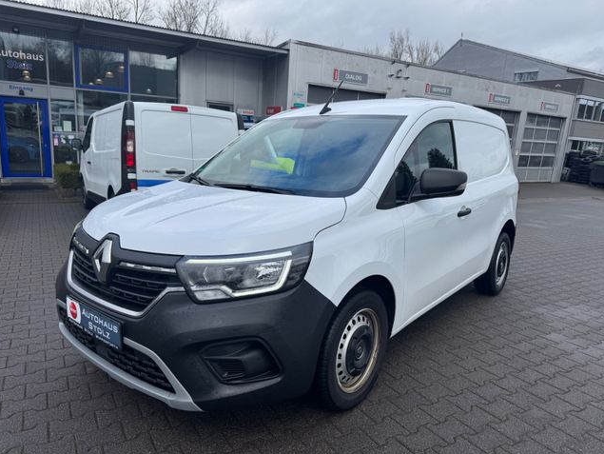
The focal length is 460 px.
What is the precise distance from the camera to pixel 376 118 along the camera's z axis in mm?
3398

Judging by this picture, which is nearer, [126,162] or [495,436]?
[495,436]

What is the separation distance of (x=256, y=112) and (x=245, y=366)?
1532cm

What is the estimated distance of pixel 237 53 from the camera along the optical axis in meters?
15.8

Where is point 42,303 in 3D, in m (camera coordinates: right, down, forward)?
(-2.58, 0.76, 4.57)

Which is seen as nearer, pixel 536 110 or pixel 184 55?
pixel 184 55

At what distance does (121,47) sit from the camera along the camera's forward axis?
1447cm

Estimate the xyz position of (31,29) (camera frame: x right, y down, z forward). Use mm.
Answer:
(-7875, -5767, 13396)

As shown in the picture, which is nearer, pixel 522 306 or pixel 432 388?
pixel 432 388

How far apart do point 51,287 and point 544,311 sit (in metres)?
5.35

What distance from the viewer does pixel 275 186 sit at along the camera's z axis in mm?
3121

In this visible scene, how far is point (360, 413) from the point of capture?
2.87 metres

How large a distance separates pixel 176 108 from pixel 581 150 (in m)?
28.0

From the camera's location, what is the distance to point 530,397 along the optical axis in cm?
316

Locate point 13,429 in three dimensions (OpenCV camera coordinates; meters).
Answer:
(-1.62, 1.14, 2.58)

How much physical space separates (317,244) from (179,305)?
29.9 inches

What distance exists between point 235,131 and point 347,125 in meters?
4.84

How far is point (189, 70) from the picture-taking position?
1520cm

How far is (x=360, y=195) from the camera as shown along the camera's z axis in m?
2.80

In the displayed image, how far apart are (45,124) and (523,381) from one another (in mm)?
14844

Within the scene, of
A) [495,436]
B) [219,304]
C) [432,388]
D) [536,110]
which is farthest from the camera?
[536,110]

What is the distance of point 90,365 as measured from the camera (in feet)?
10.9

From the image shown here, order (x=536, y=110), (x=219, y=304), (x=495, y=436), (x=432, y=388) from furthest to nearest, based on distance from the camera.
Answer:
(x=536, y=110) > (x=432, y=388) > (x=495, y=436) > (x=219, y=304)
